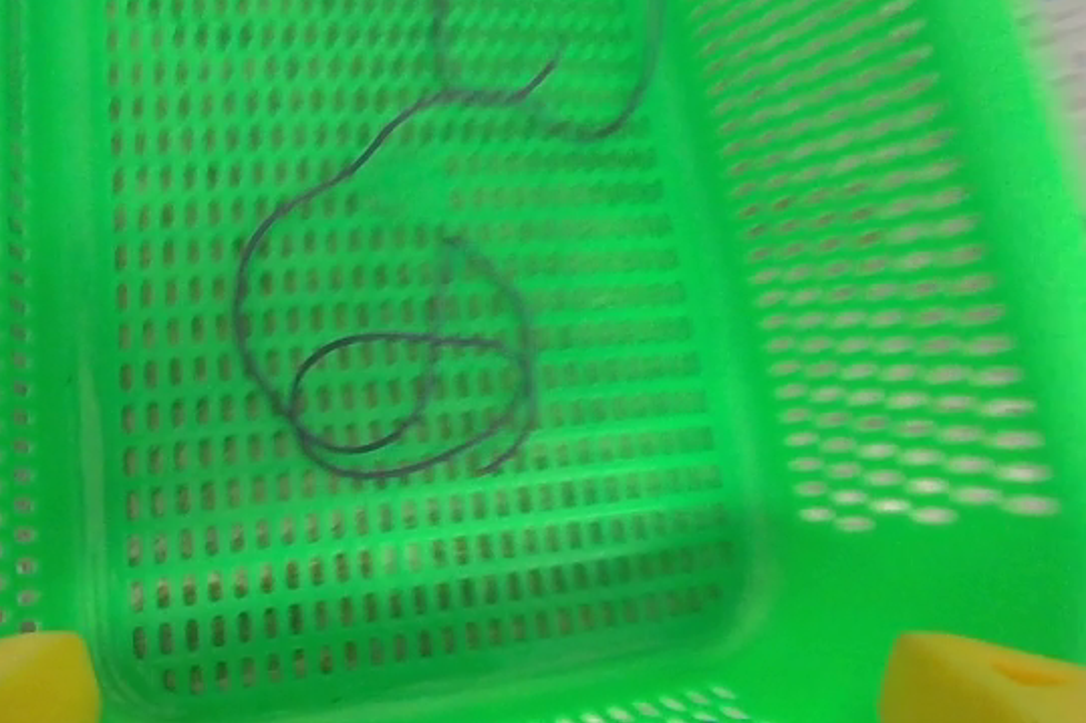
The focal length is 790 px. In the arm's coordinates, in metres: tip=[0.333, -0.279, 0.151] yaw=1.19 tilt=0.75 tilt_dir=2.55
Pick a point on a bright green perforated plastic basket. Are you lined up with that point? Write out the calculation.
Bright green perforated plastic basket: pixel (829, 301)
Spot straight below the gripper: (395, 643)
Offset right in the image ≈ 0.113 m
Offset up in the image ≈ 0.090 m
Image right, in the arm's axes = (cos(yaw), sin(yaw)) = (cos(1.19), sin(1.19)) = (0.372, 0.928)
Image up, in the arm's axes = (-sin(yaw), cos(yaw)) = (-0.928, 0.372)
Move = offset right × image right + offset up × image up = 0.113 × (0.372, 0.928) + 0.090 × (-0.928, 0.372) = (-0.041, 0.138) m
Goal = tip + move = (0.333, -0.279) + (-0.041, 0.138) = (0.292, -0.141) m
Length of the move = √((-0.041)² + 0.138²) = 0.144 m
Lined up (within 0.02 m)? 0.144 ≥ 0.02, so no
